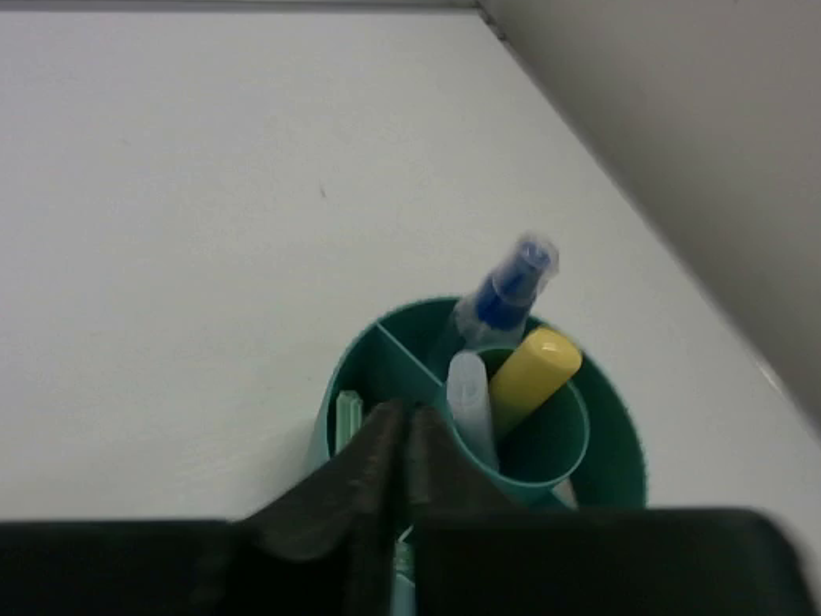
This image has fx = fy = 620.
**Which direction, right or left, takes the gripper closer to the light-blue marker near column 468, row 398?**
right

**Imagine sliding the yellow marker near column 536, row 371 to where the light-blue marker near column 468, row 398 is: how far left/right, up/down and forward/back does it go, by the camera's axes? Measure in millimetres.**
left by 27, down by 9, back by 10

